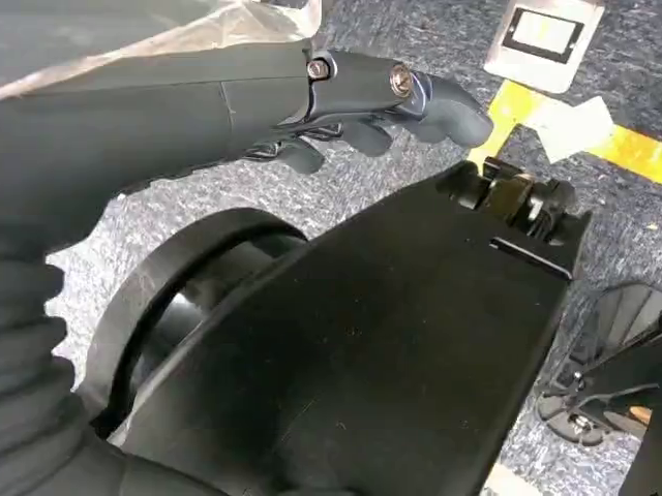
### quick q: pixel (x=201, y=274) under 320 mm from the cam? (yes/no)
Yes

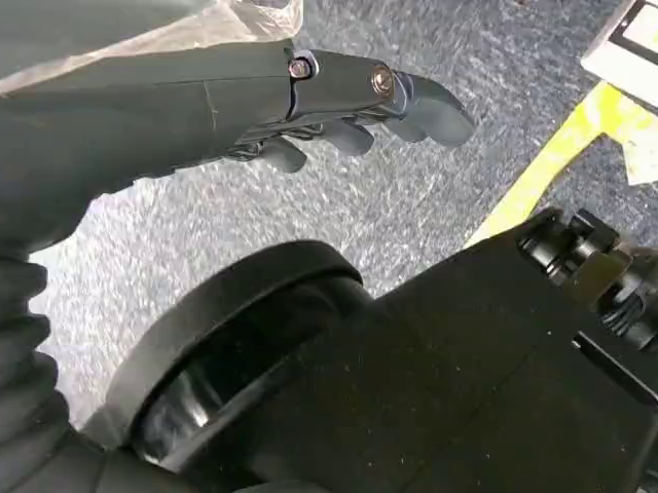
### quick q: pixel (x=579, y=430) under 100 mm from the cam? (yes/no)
No

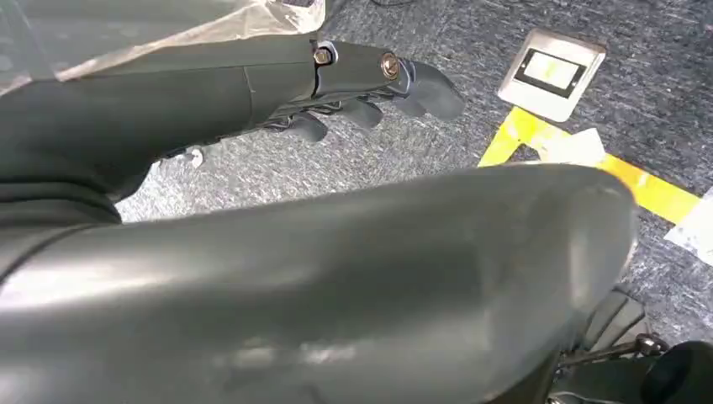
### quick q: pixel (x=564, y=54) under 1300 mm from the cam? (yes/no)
Yes

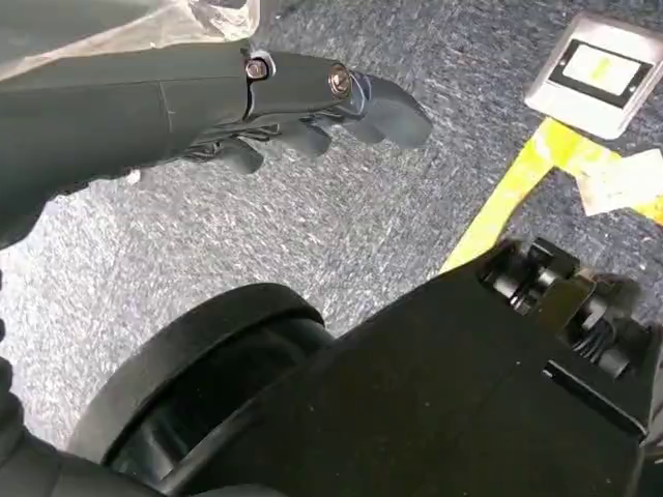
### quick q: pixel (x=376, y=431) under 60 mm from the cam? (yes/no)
No

